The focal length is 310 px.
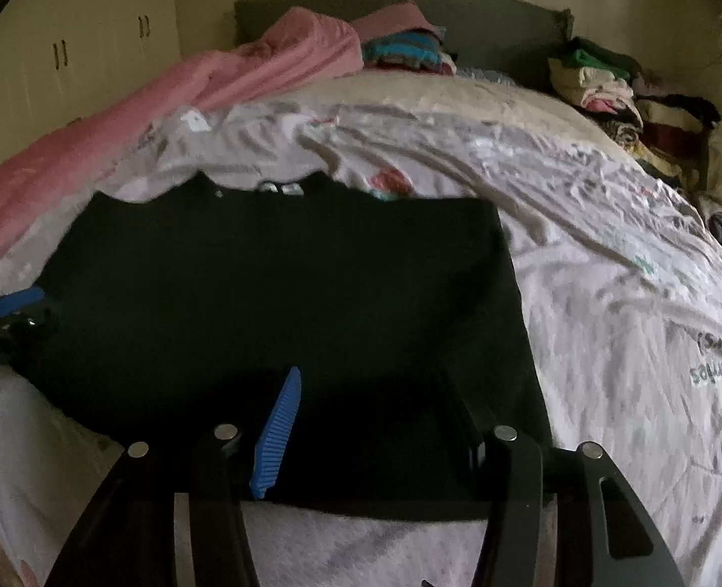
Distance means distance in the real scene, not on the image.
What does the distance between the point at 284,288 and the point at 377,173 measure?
196 millimetres

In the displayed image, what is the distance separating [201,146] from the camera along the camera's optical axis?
377 mm

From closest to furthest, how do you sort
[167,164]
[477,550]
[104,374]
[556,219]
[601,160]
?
1. [477,550]
2. [104,374]
3. [556,219]
4. [167,164]
5. [601,160]

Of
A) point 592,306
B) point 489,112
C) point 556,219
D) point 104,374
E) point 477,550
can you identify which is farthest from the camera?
point 489,112

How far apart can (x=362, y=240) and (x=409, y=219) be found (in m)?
0.042

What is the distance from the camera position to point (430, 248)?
192 millimetres

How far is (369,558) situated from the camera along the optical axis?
90 mm

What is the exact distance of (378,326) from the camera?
0.153 metres

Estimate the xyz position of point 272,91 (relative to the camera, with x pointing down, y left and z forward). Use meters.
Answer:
(-0.629, 0.279, 0.791)

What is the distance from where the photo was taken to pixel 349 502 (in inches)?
4.07

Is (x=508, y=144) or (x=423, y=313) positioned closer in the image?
(x=423, y=313)

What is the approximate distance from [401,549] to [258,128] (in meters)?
0.520

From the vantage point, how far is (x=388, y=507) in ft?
0.335

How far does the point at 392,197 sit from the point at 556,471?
10.01 inches

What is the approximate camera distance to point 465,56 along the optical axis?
129.7 centimetres

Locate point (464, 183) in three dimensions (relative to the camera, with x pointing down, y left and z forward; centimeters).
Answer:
(-11.7, -10.9, 30.0)

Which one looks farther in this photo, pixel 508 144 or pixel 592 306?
pixel 508 144

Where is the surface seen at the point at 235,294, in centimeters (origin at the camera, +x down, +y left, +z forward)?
(0.1, 7.2, 16.7)

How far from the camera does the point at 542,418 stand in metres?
0.113

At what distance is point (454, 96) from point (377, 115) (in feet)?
1.557

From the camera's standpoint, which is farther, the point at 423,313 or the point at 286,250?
the point at 286,250

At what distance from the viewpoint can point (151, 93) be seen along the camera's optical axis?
19.39 inches

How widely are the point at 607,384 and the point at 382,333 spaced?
14.6cm
